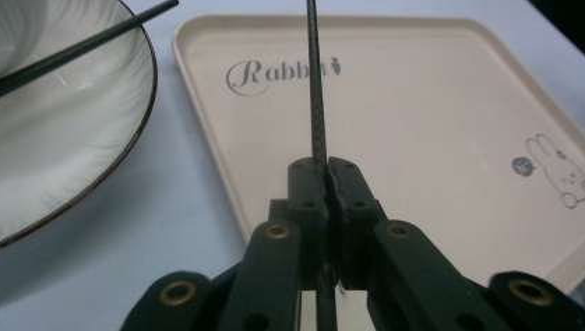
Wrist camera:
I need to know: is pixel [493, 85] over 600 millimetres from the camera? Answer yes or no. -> No.
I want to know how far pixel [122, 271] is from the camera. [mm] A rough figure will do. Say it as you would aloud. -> One hundred thirty-three millimetres.
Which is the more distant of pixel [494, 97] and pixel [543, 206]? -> Pixel [494, 97].
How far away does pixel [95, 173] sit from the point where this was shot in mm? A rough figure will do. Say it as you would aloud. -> One hundred twenty-eight millimetres.
